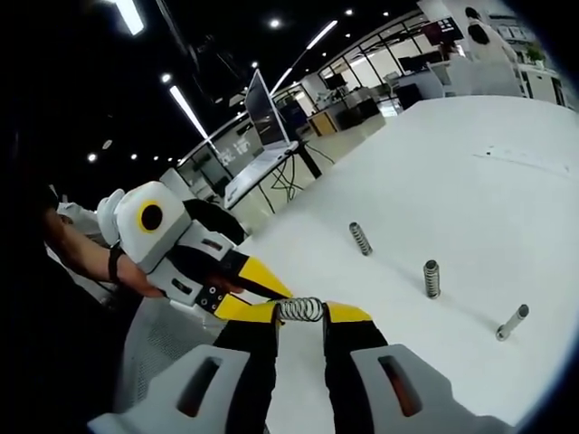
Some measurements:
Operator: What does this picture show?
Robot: Yellow-tipped grippers hold a metal spring above a white table where more small metal parts lie, with an office in the background.
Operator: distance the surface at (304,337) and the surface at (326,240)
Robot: The distance is about 18.5 cm.
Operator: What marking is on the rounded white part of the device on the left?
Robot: A yellow ring around a black circle.
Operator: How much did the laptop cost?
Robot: The photo can't tell.
